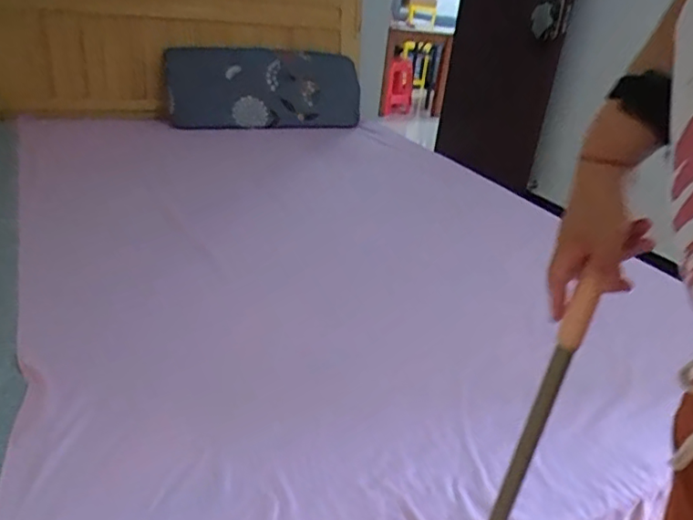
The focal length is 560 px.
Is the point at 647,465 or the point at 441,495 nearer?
the point at 441,495

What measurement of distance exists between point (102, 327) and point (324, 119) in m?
1.071

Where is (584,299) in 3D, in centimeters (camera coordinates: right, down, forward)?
(21.3, 3.6, 50.0)

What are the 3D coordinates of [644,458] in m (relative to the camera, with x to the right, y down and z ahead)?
(0.414, 0.276, 0.774)

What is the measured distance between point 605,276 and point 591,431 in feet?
1.378

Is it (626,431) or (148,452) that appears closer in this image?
(626,431)

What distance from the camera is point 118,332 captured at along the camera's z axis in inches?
57.13

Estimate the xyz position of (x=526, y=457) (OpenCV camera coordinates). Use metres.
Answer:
(0.174, 0.191, 0.539)

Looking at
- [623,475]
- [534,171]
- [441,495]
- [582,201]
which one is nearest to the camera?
[582,201]

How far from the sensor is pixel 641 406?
864 millimetres

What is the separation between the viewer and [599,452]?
780 millimetres

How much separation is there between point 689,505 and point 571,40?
2.415 m

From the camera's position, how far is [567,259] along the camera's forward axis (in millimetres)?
494

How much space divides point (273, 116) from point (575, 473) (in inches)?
62.30

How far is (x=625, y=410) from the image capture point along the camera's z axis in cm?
84.9

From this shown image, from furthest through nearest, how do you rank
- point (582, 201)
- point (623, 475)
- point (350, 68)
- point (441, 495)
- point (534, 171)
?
point (534, 171)
point (350, 68)
point (623, 475)
point (441, 495)
point (582, 201)

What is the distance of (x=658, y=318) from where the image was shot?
80.4cm

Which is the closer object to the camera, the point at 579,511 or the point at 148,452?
the point at 579,511

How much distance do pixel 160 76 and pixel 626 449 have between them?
1.528 metres

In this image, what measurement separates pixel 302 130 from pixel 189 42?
497 millimetres

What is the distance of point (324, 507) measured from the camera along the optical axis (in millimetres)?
662

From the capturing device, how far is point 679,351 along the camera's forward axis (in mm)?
820

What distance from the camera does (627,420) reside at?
2.731 feet
